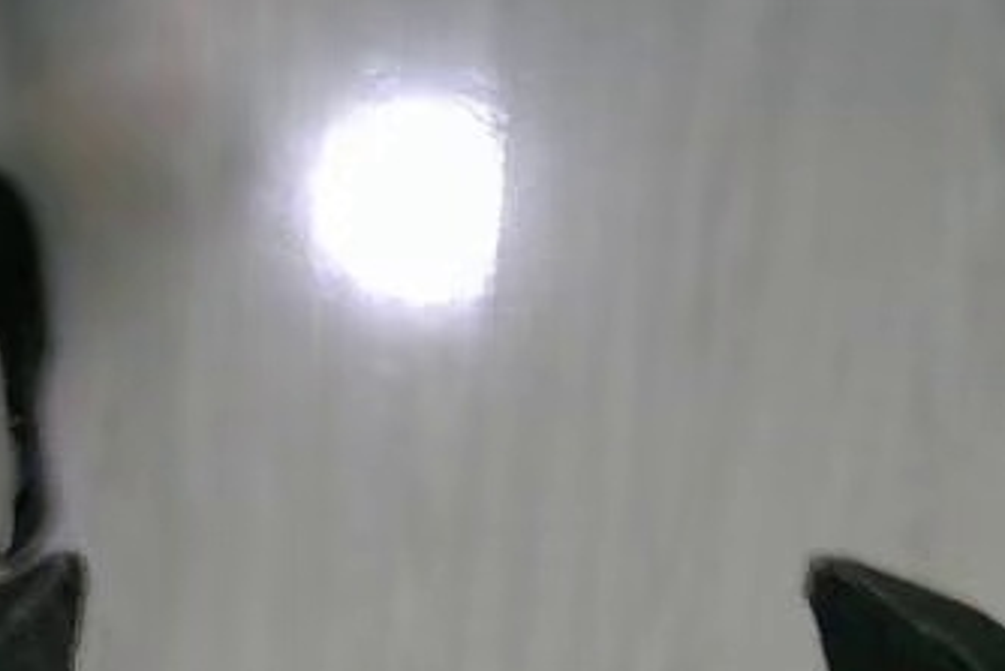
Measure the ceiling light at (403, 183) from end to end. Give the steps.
Real size ≈ 10.0 cm
Opposite edges: (403, 88), (403, 305)
Apparent size = 305 - 88 = 217 px
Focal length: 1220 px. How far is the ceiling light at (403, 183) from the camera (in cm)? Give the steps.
Distance = focal length * real size / apparent size = 1220 * 10.0 / 217 = 56.2 cm
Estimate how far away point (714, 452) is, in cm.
61.5
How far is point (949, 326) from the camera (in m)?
0.609
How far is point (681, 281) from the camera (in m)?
0.592
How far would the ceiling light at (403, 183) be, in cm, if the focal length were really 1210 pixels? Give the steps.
Distance = focal length * real size / apparent size = 1210 * 10.0 / 217 = 55.8 cm
